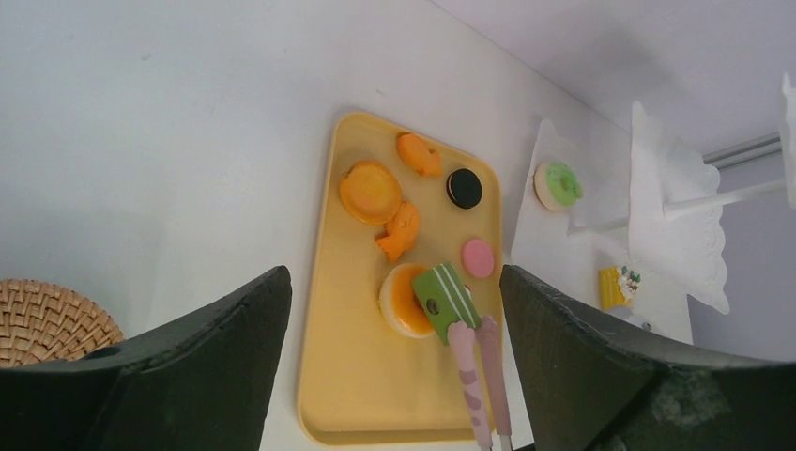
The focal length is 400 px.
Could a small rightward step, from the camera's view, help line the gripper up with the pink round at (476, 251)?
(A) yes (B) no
A

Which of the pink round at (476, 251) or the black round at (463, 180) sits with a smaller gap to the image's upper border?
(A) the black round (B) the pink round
A

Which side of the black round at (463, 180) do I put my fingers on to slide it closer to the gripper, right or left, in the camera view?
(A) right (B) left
A

